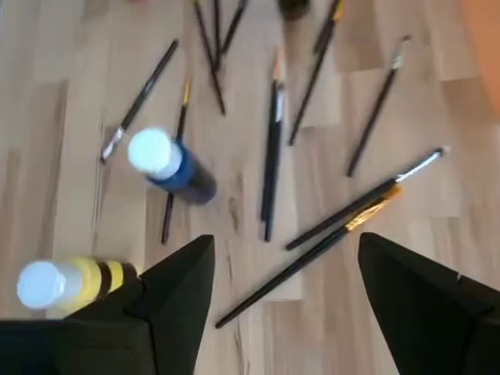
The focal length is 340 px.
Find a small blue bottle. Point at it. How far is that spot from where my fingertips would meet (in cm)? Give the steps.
Where the fingertips would meet: pixel (293, 245), depth: about 10.9 cm
Small blue bottle: pixel (160, 156), depth: about 20.1 cm
Ahead = object depth - fingertip depth = 20.1 - 10.9 = 9.2 cm
Right of the fingertips: about -7.0 cm
Down from the fingertips: about -3.7 cm
Distance = sqrt(ahead^2 + right^2 + down^2) = sqrt(9.2^2 + (-7.0)^2 + (-3.7)^2) = 12.1 cm
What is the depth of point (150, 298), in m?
0.064
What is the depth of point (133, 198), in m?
0.303
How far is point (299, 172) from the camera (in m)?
0.288
